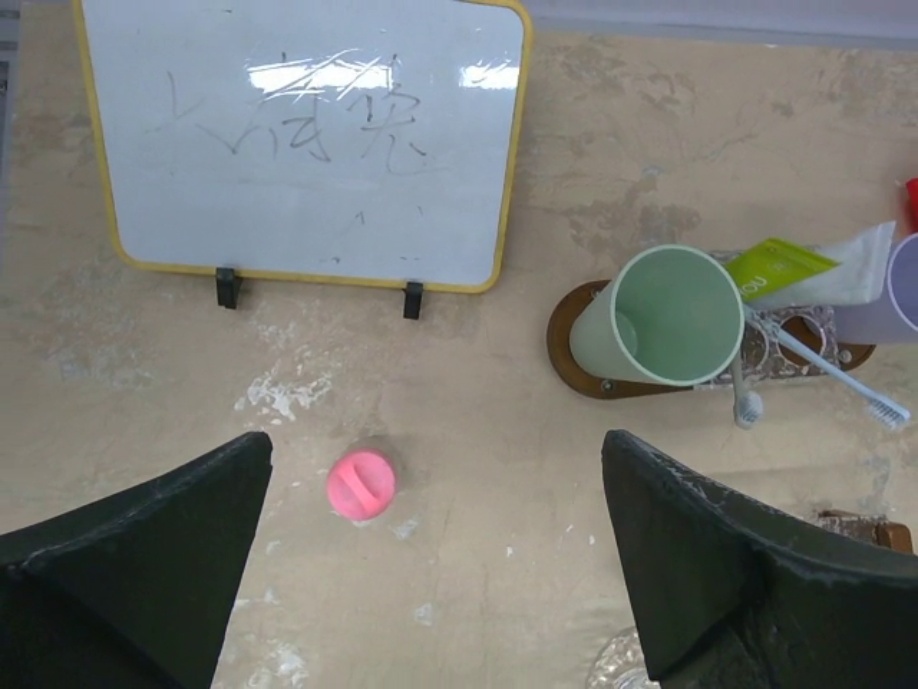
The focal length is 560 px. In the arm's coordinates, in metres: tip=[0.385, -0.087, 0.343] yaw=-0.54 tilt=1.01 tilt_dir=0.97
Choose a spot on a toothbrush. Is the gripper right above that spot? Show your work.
Toothbrush: at (887, 412)
Going straight down, the gripper lands at: (412, 446)
Gap right in the picture: about 0.300 m
Gap up in the picture: about 0.021 m
Picture right, in the arm's axes = (cos(yaw), sin(yaw)) = (cos(-0.54), sin(-0.54)) = (0.858, -0.514)
Picture up, in the arm's axes = (-sin(yaw), cos(yaw)) = (0.514, 0.858)
Move = gap right * picture right + gap up * picture up = 0.300 * (0.858, -0.514) + 0.021 * (0.514, 0.858) = (0.268, -0.136) m
Target = tip + move = (0.385, -0.087) + (0.268, -0.136) = (0.653, -0.223) m
Distance to move = sqrt(0.268^2 + (-0.136)^2) = 0.301 m
Lined up (within 0.02 m)? 0.301 >= 0.02, so no
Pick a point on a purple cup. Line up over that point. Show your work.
Purple cup: at (884, 322)
Going straight down, the gripper lands at: (412, 446)
Gap right in the picture: about 0.339 m
Gap up in the picture: about 0.089 m
Picture right, in the arm's axes = (cos(yaw), sin(yaw)) = (cos(-0.54), sin(-0.54)) = (0.858, -0.514)
Picture up, in the arm's axes = (-sin(yaw), cos(yaw)) = (0.514, 0.858)
Move = gap right * picture right + gap up * picture up = 0.339 * (0.858, -0.514) + 0.089 * (0.514, 0.858) = (0.337, -0.098) m
Target = tip + move = (0.385, -0.087) + (0.337, -0.098) = (0.722, -0.185) m
Distance to move = sqrt(0.337^2 + (-0.098)^2) = 0.351 m
Lined up to begin with (within 0.02 m)? 0.351 >= 0.02, so no
